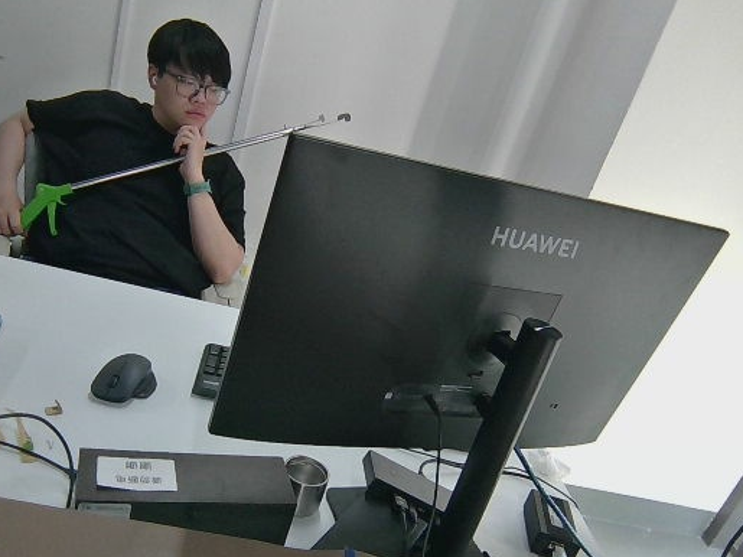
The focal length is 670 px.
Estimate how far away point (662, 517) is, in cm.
231.7
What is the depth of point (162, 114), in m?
1.583
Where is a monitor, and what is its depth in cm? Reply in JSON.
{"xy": [398, 264], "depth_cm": 61.5}
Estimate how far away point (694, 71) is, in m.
1.633
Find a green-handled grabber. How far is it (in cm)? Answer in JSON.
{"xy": [49, 196], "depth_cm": 152.5}
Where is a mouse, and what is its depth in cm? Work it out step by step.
Pixel: (126, 377)
Edge pixels: (91, 385), (152, 372)
Size in the image = sqrt((152 - 91)^2 + (385 - 372)^2) = 62 px
Physical size ≈ 8.2 cm
Depth = focal length * physical size / size in the image = 670 * 8.2 / 62 = 88.6 cm
